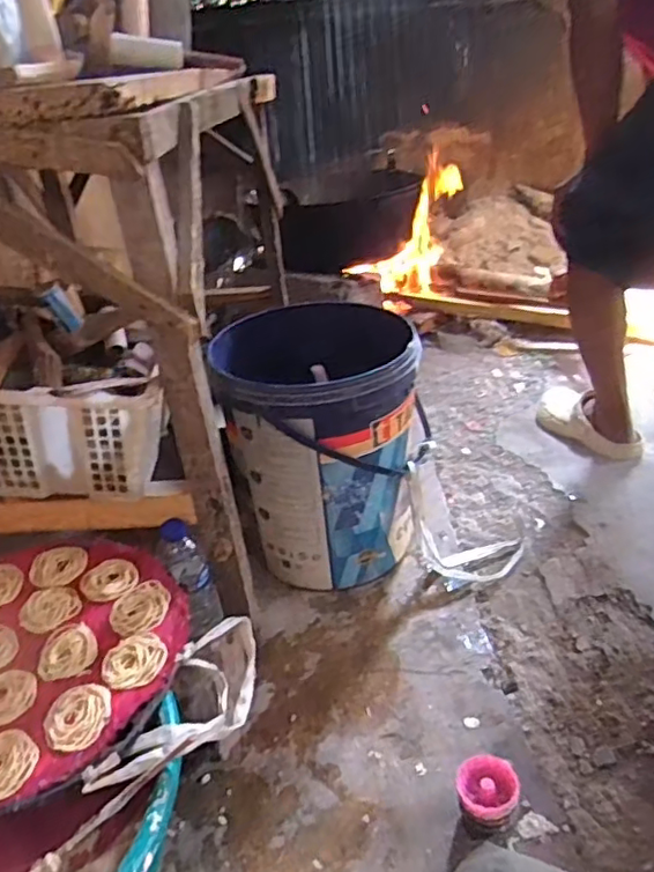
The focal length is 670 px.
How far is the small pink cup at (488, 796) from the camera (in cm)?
72.6
